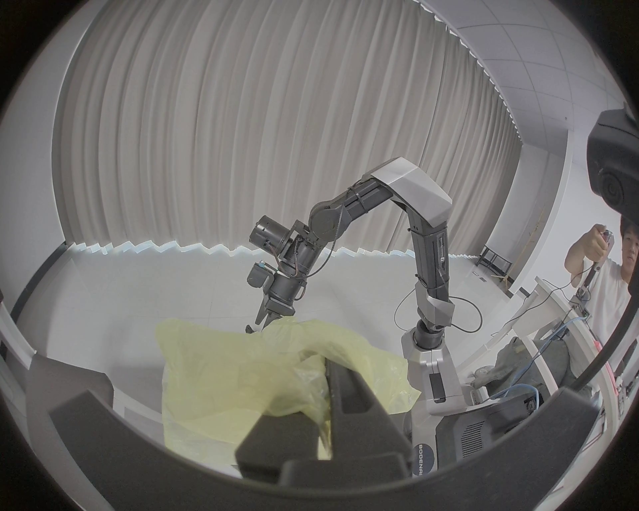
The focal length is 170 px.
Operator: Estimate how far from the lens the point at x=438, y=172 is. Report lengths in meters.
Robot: 1.325 m
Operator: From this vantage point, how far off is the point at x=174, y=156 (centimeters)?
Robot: 81.8 cm
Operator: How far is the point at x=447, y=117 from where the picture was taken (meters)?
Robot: 1.042 m
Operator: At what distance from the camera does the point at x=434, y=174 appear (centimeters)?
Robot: 133.7 cm
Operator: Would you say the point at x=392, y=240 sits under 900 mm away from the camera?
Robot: no
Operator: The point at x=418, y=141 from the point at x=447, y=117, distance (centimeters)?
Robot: 42.6 cm
